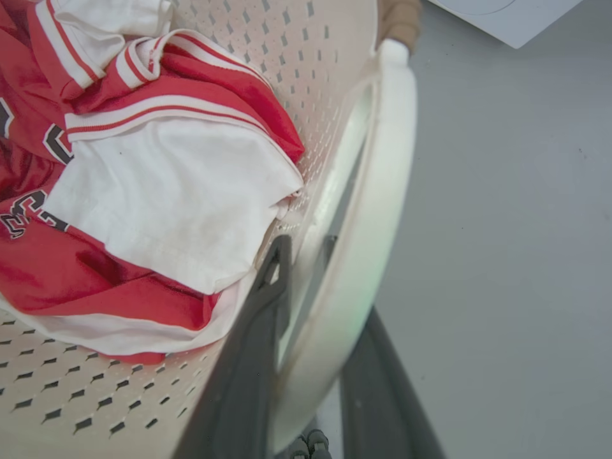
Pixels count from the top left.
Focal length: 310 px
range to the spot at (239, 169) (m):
0.19
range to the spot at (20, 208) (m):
0.19
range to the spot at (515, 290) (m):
0.25
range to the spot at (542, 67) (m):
0.25
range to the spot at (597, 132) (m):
0.26
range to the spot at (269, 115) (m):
0.20
